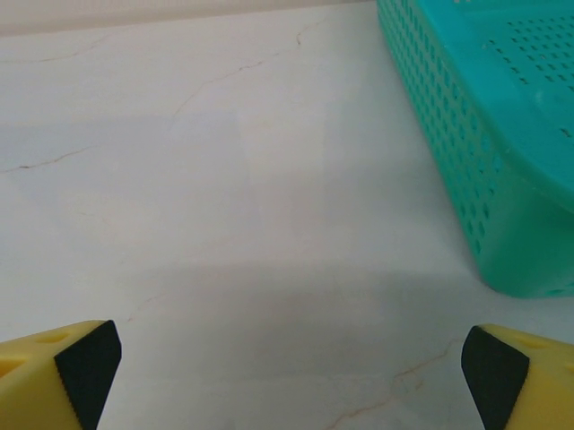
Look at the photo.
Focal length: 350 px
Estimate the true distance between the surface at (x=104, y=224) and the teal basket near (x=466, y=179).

around 200 mm

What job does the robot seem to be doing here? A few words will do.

Unclear; the open gripper is holding nothing

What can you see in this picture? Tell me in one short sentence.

A teal basket with holes on a pale veined surface, and two yellow and black gripper fingers.

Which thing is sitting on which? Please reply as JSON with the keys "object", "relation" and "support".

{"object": "teal basket", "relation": "on", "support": "pale veined surface"}

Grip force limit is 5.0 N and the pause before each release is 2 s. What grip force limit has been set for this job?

5.0 N

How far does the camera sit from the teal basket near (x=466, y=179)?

around 162 mm

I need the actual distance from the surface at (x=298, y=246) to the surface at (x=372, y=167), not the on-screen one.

around 74 mm

